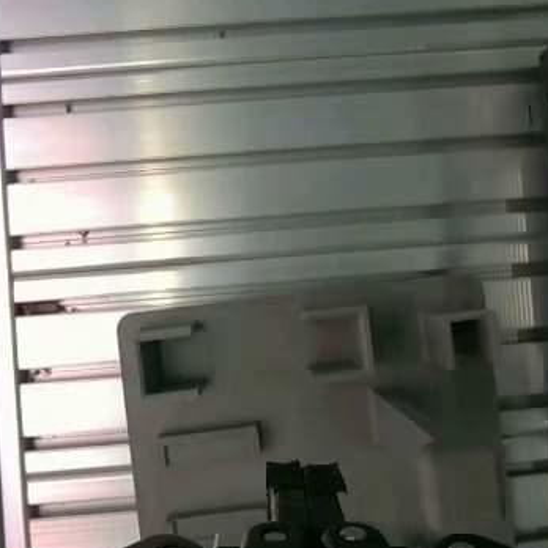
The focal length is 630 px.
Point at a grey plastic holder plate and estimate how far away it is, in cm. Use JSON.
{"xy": [320, 355], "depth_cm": 36.4}
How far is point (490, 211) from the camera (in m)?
0.378
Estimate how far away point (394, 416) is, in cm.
31.1
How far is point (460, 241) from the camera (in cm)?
37.7
